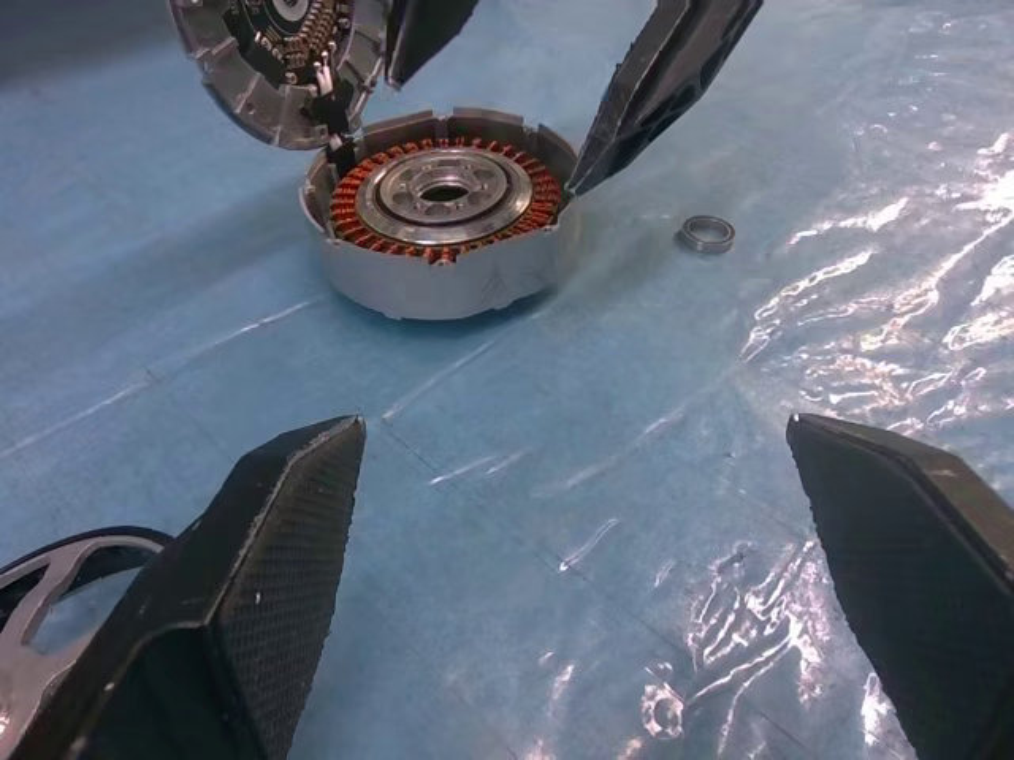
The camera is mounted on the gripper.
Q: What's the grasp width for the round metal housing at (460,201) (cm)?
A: 8.5 cm
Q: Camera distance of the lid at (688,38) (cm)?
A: 15.0 cm
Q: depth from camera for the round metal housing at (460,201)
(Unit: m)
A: 0.203 m
